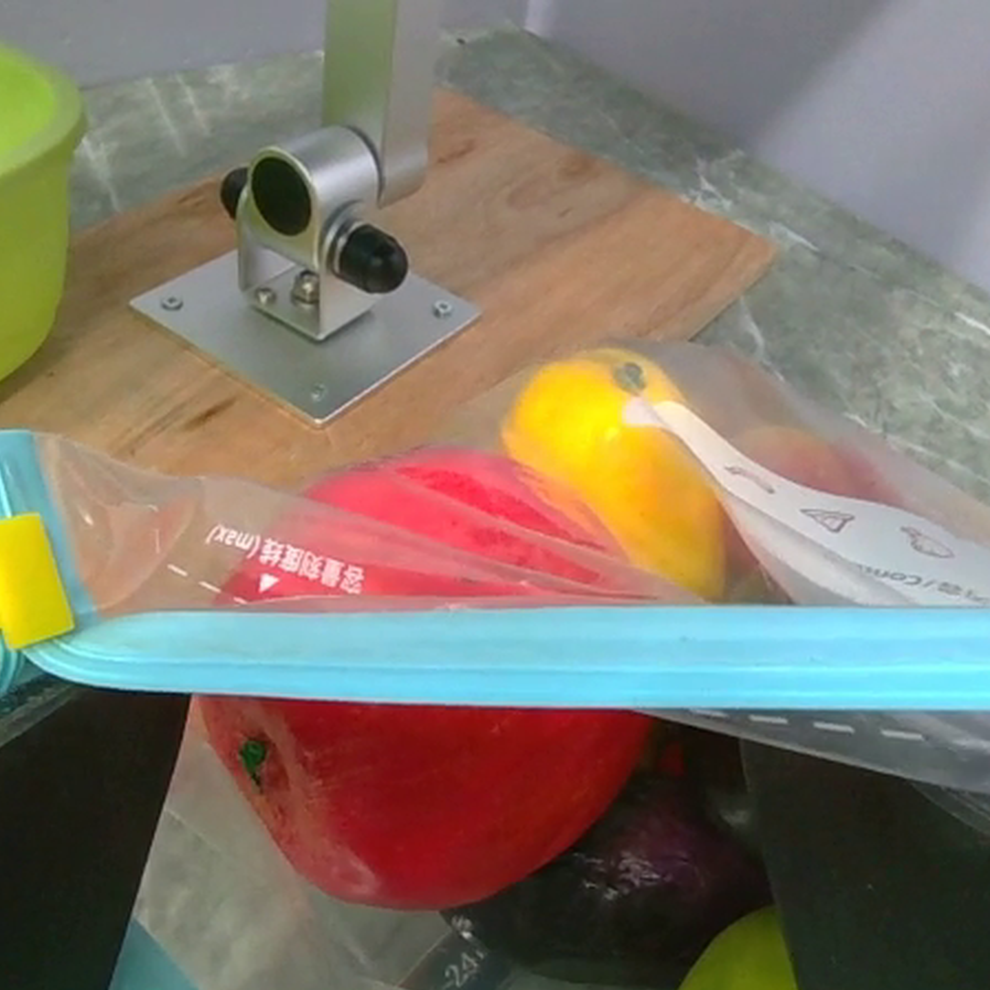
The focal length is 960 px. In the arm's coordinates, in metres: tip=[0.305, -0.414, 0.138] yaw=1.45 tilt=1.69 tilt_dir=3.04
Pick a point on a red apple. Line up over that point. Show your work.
Red apple: at (417, 799)
Where the gripper would land: (456, 646)
Offset right in the picture ≈ -0.003 m
Offset up in the picture ≈ -0.022 m
Picture right, in the arm's axes = (cos(yaw), sin(yaw)) = (cos(1.45), sin(1.45)) = (0.121, 0.993)
Picture up, in the arm's axes = (-sin(yaw), cos(yaw)) = (-0.993, 0.121)
Move = offset right · picture right + offset up · picture up = -0.003 · (0.121, 0.993) + (-0.022) · (-0.993, 0.121) = (0.021, -0.006) m
Goal = tip + move = (0.305, -0.414) + (0.021, -0.006) = (0.326, -0.420) m
Length of the move = √(0.021² + (-0.006)²) = 0.022 m
Lined up before moving (within 0.02 m)? 0.022 ≥ 0.02, so no
